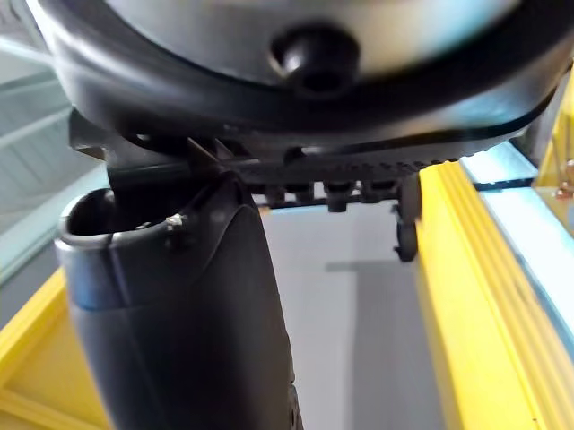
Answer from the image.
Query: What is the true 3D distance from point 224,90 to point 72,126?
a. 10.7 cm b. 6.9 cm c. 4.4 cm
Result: c
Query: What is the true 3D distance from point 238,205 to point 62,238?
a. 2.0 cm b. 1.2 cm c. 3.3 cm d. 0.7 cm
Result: c
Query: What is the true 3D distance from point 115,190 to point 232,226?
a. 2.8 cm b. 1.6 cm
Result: a
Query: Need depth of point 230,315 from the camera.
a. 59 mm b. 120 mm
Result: a
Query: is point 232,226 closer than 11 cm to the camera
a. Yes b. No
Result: a
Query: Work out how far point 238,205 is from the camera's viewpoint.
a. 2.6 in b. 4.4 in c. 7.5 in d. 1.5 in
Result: a
